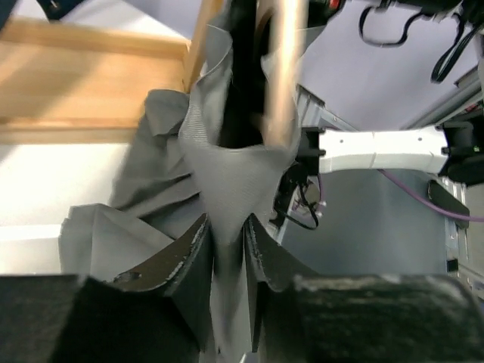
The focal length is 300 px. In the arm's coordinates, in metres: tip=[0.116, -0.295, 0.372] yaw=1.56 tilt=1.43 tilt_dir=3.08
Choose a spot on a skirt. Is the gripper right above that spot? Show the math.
Skirt: pixel (228, 189)
Going straight down, the gripper lands at: (230, 219)
Error right in the picture ≈ -0.012 m
Error up in the picture ≈ -0.001 m
Picture right, in the arm's axes = (cos(yaw), sin(yaw)) = (cos(1.56), sin(1.56)) = (0.011, 1.000)
Picture up, in the arm's axes = (-sin(yaw), cos(yaw)) = (-1.000, 0.011)
Move = error right * picture right + error up * picture up = -0.012 * (0.011, 1.000) + (-0.001) * (-1.000, 0.011) = (0.001, -0.012) m
New position = tip + move = (0.116, -0.295) + (0.001, -0.012) = (0.117, -0.307) m
Length of the move = sqrt(0.001^2 + (-0.012)^2) = 0.012 m
Lined up (within 0.02 m)? 0.012 < 0.02, so yes
